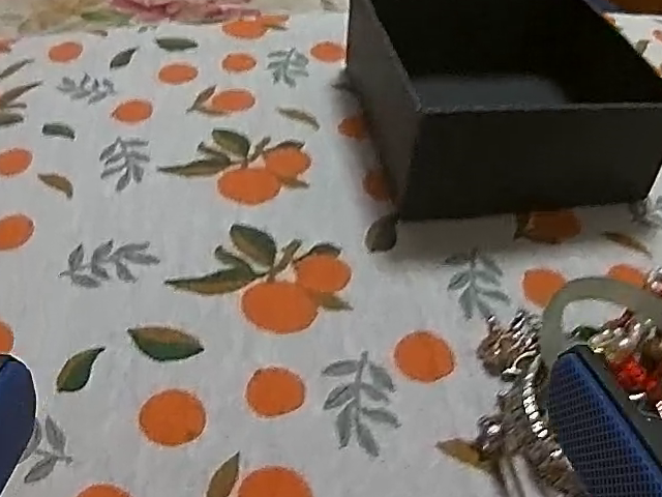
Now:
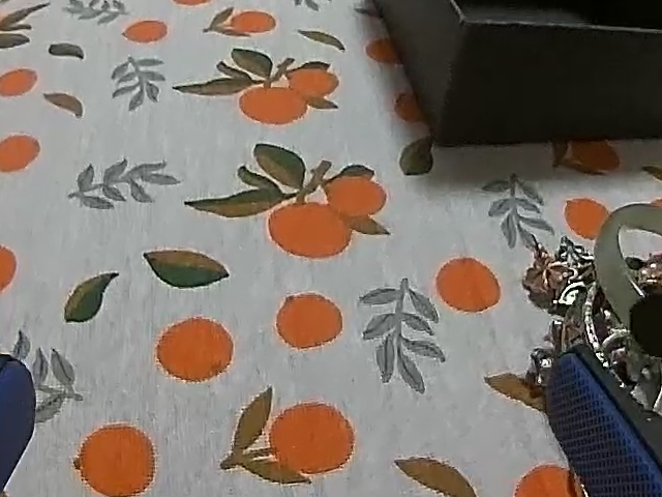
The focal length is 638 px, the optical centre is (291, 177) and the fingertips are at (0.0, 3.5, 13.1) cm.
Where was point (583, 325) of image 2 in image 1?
[525, 397]
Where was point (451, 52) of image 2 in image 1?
[411, 138]
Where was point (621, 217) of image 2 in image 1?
[574, 288]
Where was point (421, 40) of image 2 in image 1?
[388, 120]
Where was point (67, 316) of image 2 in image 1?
[59, 386]
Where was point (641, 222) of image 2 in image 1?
[594, 292]
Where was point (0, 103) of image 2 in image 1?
out of view
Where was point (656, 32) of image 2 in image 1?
[613, 106]
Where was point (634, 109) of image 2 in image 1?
[595, 177]
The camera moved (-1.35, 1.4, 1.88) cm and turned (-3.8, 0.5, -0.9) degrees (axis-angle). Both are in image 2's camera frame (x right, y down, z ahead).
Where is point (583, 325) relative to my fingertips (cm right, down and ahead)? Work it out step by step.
Match in image 1: (525, 397)
Lens distortion: too large to triangulate
Depth ≈ 17.5 cm
Right of the camera ≈ 8.8 cm
Down from the camera ≈ 4.5 cm
From the fingertips = (right, down, depth) − fingertips = (8.8, 4.5, 17.5) − (0.0, 3.5, 13.1) = (8.8, 1.0, 4.4) cm
Between the fingers? no
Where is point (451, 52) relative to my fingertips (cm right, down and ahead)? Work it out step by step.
Match in image 1: (411, 138)
Lens distortion: too large to triangulate
Depth ≈ 21.7 cm
Right of the camera ≈ 5.6 cm
Down from the camera ≈ -4.4 cm
From the fingertips = (right, down, depth) − fingertips = (5.6, -4.4, 21.7) − (0.0, 3.5, 13.1) = (5.6, -7.9, 8.6) cm
Between the fingers? no
